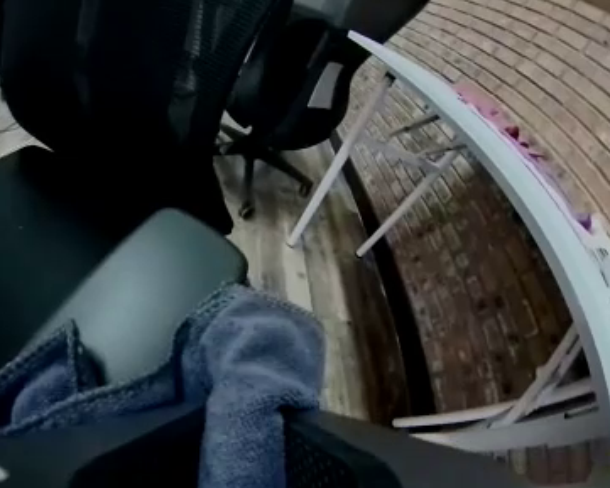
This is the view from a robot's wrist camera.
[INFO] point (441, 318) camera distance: 0.874 metres
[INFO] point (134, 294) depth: 0.102 metres
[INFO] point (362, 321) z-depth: 0.990 metres
